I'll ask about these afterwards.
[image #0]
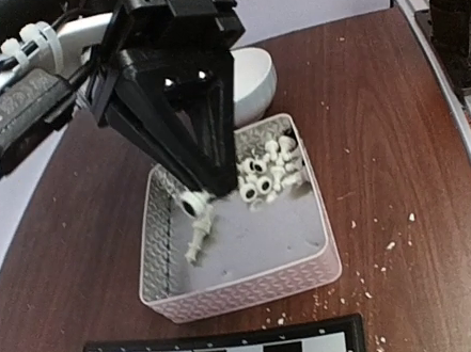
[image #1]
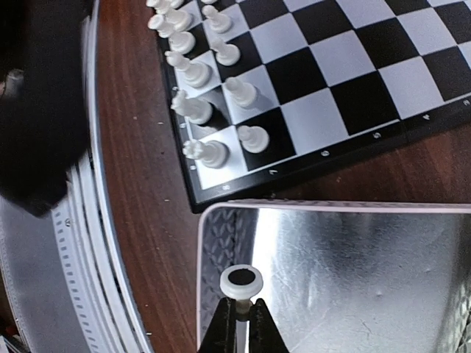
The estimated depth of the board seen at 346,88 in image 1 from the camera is 129 mm.
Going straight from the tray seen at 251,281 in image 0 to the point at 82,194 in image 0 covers 376 mm.
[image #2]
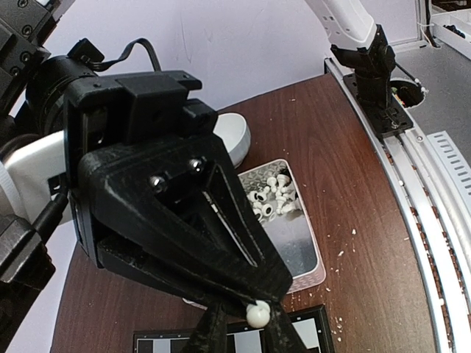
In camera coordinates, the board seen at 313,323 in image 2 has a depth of 229 mm.
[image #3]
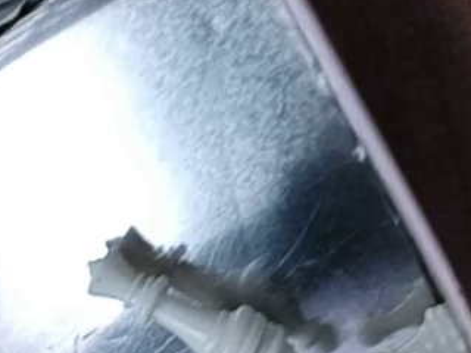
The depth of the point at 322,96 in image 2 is 469 mm.
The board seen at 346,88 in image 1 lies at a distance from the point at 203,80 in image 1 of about 94 mm.
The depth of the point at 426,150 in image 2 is 298 mm.
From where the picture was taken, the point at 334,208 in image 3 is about 109 mm away.
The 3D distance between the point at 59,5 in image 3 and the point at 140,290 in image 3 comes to 65 mm.
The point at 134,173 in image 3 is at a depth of 111 mm.
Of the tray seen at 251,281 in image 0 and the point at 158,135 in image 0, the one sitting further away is the tray seen at 251,281 in image 0.
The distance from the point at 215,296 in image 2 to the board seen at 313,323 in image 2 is 194 mm.
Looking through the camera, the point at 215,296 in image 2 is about 90 mm away.
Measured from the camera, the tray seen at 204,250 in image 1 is 125 mm away.
